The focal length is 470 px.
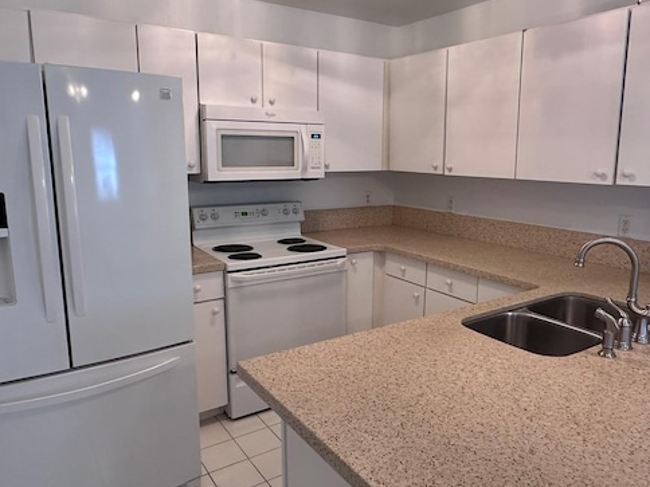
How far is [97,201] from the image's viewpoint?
173cm

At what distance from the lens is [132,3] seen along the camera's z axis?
8.58 ft

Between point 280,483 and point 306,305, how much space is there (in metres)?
0.93

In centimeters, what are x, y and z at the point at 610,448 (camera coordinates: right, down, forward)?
(55, 40, 89)

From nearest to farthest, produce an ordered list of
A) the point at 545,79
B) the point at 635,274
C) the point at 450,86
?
the point at 635,274 → the point at 545,79 → the point at 450,86

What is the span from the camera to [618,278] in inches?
85.1

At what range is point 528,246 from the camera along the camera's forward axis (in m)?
2.78

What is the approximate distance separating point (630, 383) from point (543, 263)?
55.0 inches

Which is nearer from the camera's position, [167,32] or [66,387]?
[66,387]

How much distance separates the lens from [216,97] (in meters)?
2.62

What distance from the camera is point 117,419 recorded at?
1885mm

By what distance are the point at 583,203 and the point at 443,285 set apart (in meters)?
0.88

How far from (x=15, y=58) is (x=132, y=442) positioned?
1.73 metres

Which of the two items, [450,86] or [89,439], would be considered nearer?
[89,439]

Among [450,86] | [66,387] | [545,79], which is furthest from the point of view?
[450,86]

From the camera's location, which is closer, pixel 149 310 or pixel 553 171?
pixel 149 310

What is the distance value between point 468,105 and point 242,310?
5.60 ft

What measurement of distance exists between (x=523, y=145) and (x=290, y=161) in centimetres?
131

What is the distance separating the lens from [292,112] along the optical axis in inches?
109

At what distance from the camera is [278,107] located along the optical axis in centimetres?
279

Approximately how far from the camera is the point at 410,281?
111 inches

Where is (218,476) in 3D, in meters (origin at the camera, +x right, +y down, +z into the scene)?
(-0.48, 1.07, 2.21)

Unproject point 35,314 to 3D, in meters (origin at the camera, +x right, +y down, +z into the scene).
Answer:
(-0.99, 0.24, 1.68)
